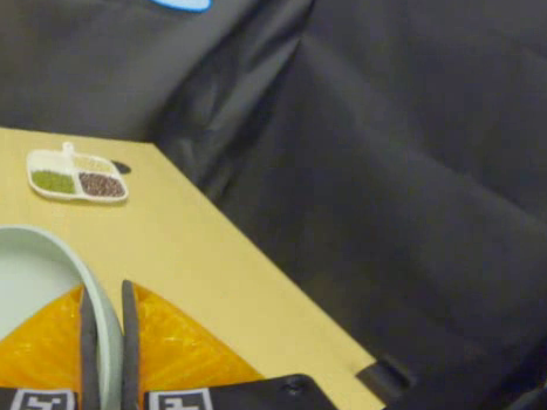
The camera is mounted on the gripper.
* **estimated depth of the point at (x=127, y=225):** 50.8 cm
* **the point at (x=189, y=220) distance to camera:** 58.5 cm
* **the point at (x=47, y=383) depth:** 7.6 cm
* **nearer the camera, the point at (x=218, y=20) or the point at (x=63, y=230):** the point at (x=63, y=230)
